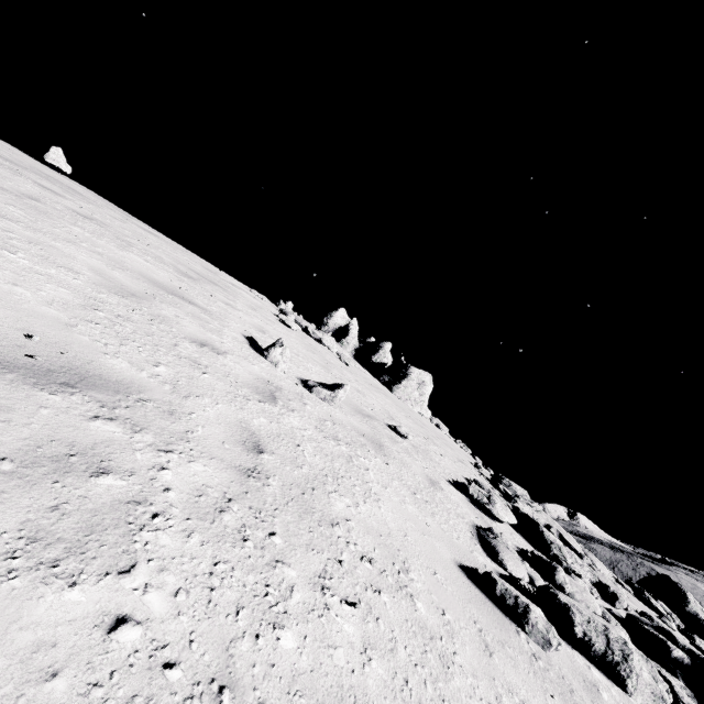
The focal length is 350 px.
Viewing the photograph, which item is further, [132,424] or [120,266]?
[120,266]

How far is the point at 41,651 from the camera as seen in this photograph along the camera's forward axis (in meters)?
0.98

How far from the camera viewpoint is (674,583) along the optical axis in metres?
20.1

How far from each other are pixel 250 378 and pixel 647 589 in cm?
2951

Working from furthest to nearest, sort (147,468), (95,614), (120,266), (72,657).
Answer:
(120,266) > (147,468) > (95,614) > (72,657)

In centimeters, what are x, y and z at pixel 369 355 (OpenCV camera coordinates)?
(122, 28, 2520)

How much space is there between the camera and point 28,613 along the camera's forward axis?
104cm

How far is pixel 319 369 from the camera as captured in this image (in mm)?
8961

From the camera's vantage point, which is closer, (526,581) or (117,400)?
(117,400)

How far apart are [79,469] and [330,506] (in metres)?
1.77

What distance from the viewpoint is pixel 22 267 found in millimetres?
3133

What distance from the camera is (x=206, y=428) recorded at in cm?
268

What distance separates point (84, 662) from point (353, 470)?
3049mm

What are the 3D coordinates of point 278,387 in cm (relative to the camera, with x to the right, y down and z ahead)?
(-104, 51, 500)

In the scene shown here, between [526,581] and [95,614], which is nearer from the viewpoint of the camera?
[95,614]

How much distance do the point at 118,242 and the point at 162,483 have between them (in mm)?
6712

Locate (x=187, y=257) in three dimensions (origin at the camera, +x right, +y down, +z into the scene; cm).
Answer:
(-541, -310, 1159)

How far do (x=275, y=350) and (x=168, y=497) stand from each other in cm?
432

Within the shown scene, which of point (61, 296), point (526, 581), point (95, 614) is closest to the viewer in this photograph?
point (95, 614)

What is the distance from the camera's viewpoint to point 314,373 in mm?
7879

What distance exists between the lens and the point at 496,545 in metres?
4.50

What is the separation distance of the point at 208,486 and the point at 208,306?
18.2 feet

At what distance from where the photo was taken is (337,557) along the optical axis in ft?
7.47
